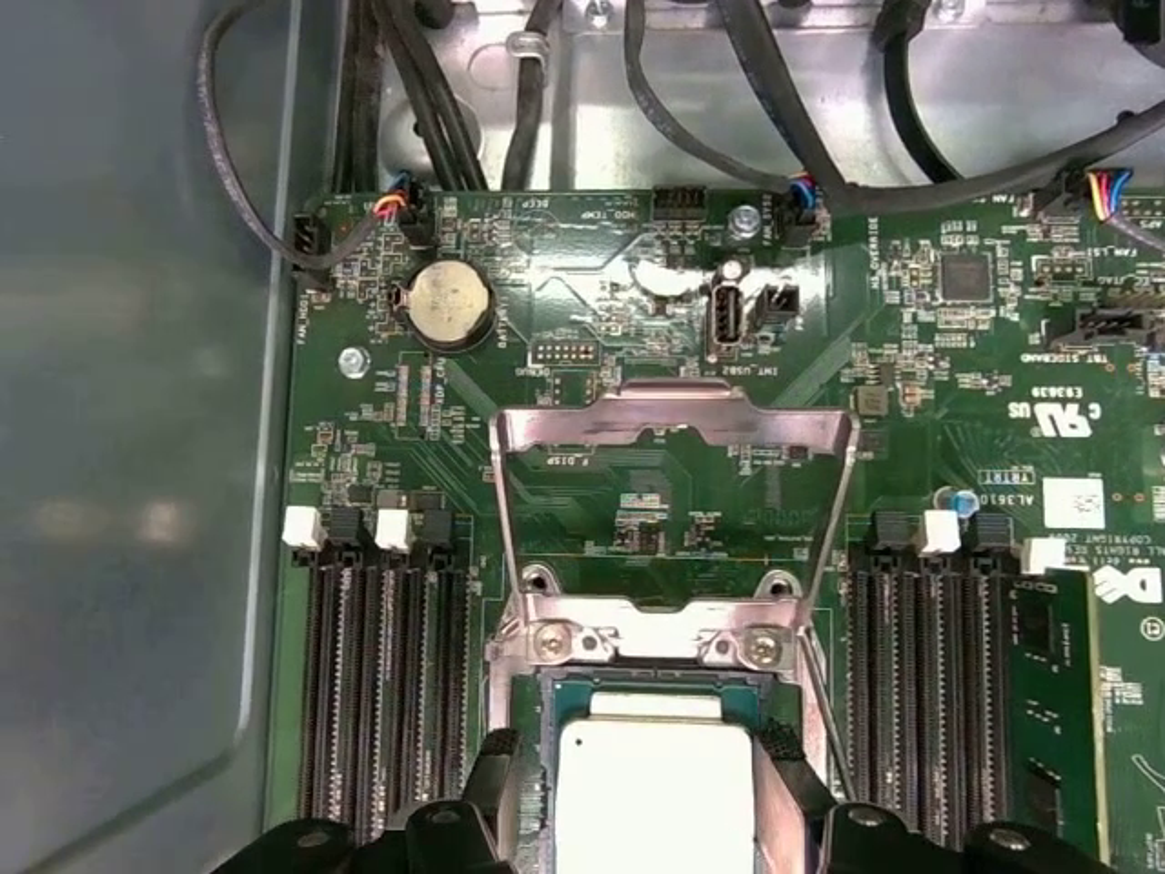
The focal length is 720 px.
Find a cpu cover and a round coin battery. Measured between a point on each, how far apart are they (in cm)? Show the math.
Cpu cover: pixel (674, 425), depth ≈ 16.9 cm
Round coin battery: pixel (450, 301), depth ≈ 17.2 cm
Difference in the image plane ≈ 6.1 cm
Depth difference = 17.2 − 16.9 = 0.3 cm
Straight-line distance = √(difference in the image plane² + depth difference²) = √(6.1² + 0.3²) = 6.1 cm
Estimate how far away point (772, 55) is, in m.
0.121
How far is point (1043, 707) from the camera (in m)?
0.142
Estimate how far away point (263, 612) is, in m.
0.167
